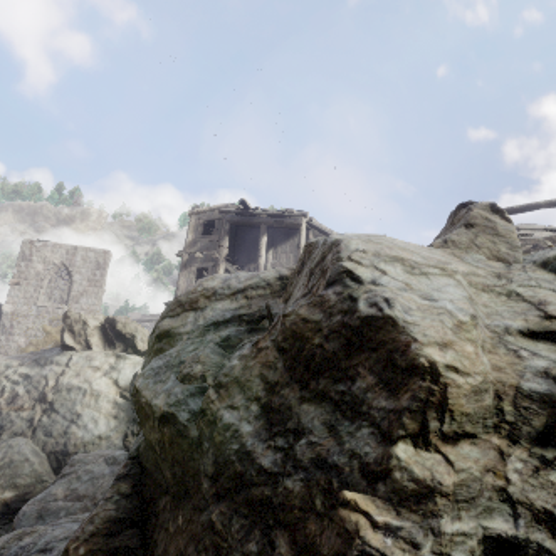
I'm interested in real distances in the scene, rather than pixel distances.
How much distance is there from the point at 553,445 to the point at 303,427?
1.57m

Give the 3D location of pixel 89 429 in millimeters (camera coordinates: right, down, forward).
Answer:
(-7313, 5676, 23235)

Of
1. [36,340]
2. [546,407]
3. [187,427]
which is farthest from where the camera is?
[36,340]

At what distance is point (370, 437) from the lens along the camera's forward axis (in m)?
3.39

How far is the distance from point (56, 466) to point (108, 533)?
61.5 feet

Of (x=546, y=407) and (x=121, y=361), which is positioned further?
(x=121, y=361)

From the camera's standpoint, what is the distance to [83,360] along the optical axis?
1014 inches

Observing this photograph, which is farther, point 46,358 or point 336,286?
point 46,358

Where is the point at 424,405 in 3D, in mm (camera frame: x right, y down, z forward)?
(850, 708, 3242)

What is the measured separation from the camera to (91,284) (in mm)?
40501

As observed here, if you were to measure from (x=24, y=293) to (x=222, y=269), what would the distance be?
658 inches

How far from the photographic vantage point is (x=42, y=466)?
2221 centimetres

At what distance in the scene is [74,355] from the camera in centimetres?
2615

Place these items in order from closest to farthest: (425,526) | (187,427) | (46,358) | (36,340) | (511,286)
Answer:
(425,526) < (511,286) < (187,427) < (46,358) < (36,340)

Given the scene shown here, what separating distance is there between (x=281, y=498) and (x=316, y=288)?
1595 millimetres

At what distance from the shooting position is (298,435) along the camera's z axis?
385cm

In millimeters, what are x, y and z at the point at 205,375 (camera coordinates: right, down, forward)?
(-624, 817, 5075)

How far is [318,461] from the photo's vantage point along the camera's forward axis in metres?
3.53

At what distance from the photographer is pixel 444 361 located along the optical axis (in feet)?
10.7

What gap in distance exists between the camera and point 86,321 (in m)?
26.6

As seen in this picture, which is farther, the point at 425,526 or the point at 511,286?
the point at 511,286

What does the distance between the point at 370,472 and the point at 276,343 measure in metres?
1.37

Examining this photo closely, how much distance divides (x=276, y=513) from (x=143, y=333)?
2374 centimetres
